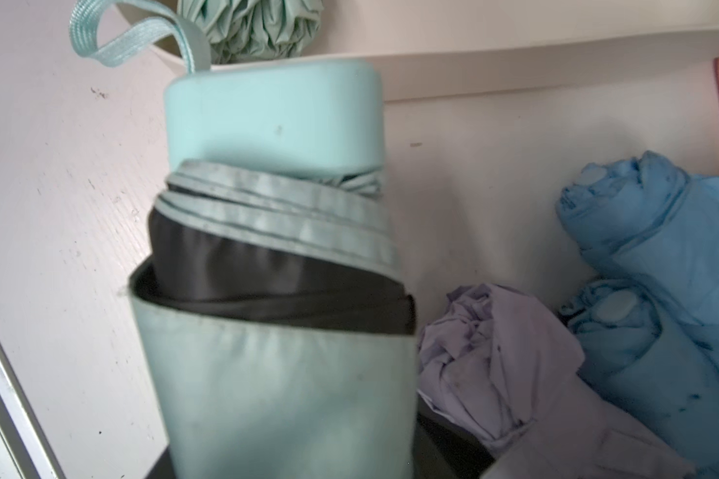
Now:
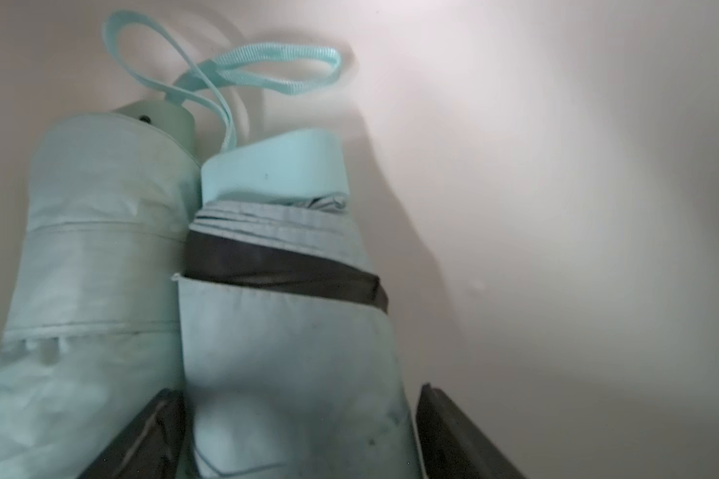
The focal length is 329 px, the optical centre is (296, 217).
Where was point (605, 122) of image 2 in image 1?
out of view
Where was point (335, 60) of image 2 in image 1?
out of view
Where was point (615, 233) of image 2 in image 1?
out of view
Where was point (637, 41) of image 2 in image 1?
out of view
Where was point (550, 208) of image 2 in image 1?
out of view
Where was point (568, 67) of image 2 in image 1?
out of view
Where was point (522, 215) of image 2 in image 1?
out of view
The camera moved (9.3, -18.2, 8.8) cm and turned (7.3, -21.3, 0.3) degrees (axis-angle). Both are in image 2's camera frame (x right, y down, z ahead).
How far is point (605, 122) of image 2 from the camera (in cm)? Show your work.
In image 1: out of view, so can't triangulate
Depth by eye ~ 10.3 cm
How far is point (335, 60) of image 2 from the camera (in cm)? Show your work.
In image 1: out of view, so can't triangulate
Depth by eye ~ 12.9 cm
